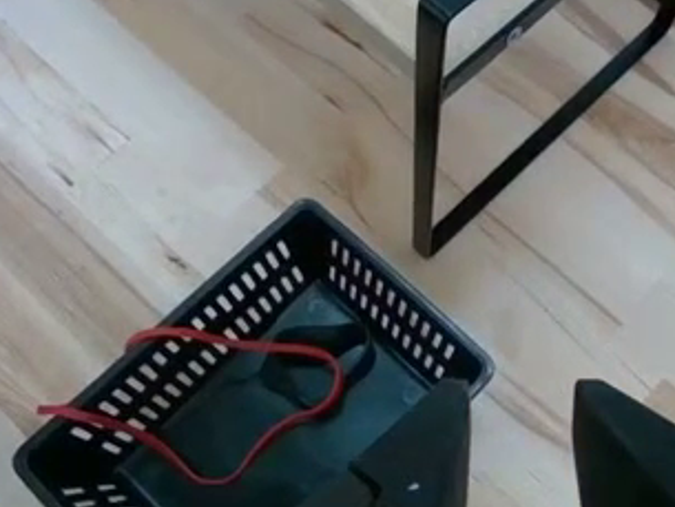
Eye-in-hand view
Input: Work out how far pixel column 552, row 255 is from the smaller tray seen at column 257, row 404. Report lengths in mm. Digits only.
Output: 161
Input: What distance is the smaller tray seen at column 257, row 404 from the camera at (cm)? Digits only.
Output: 33.8
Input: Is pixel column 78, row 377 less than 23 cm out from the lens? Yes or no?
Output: No.
